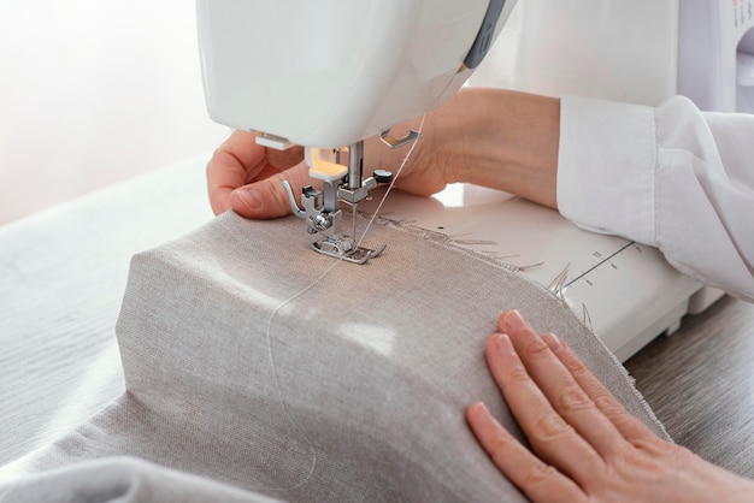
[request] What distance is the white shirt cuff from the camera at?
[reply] Approx. 1.088 meters.
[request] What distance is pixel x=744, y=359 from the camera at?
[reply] Approx. 1.134 meters.
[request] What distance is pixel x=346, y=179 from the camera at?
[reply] Approx. 0.958 meters.
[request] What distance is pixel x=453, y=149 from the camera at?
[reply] Approx. 1.130 meters.
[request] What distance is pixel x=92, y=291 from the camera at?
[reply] Approx. 1.211 meters.
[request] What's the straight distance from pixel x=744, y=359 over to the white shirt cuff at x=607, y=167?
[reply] Approx. 0.177 meters.
